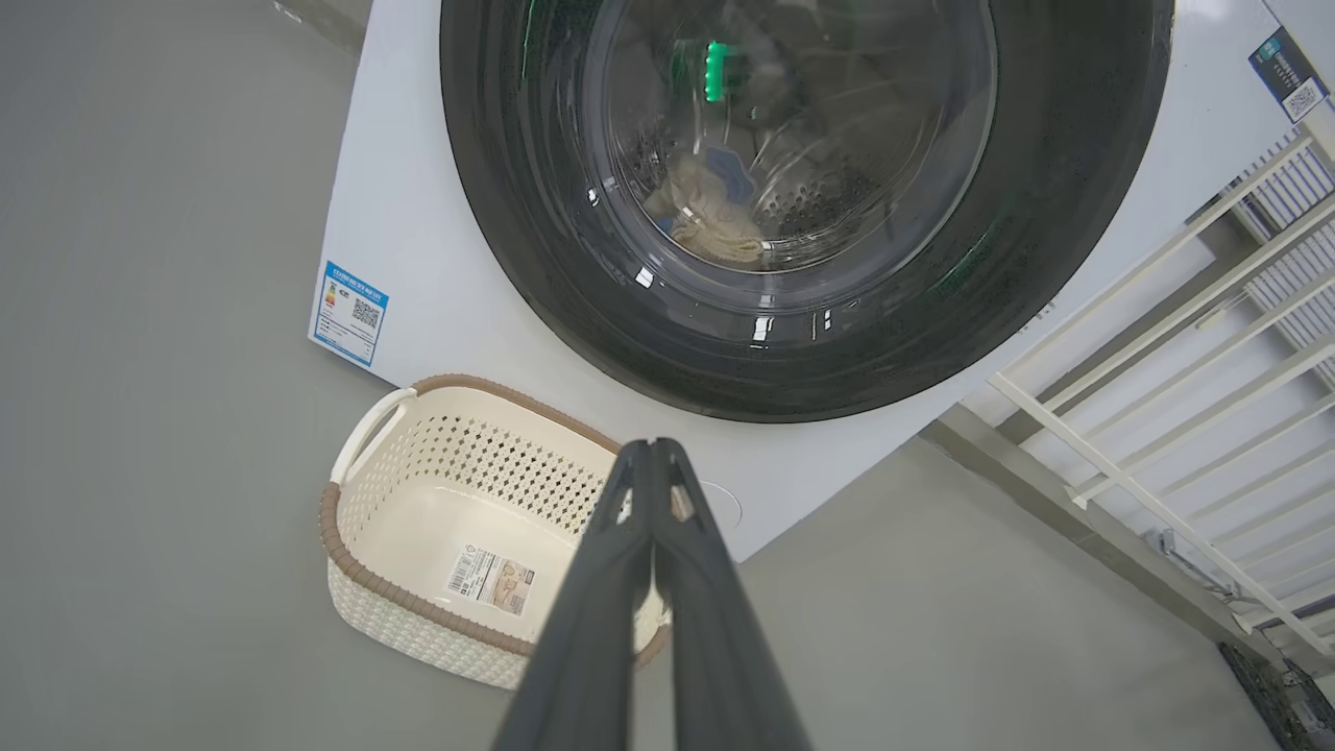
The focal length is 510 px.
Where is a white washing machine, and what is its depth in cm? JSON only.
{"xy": [637, 194], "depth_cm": 43.9}
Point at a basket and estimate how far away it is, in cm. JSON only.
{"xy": [465, 486], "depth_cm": 55.0}
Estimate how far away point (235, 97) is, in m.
0.750
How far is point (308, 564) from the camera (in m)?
0.428
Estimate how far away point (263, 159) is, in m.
0.713
